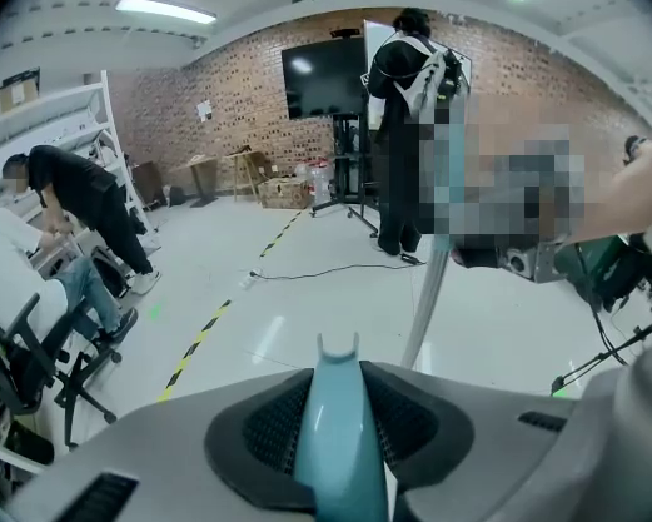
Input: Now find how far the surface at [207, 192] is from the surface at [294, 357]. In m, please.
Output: about 3.659 m
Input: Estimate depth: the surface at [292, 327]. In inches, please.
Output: about 36.1 in
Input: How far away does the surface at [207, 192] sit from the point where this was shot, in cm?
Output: about 319.6 cm
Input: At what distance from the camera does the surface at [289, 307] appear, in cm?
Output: about 102.5 cm
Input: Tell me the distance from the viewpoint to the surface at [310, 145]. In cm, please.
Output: about 237.1 cm
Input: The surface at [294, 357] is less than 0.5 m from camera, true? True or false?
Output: false
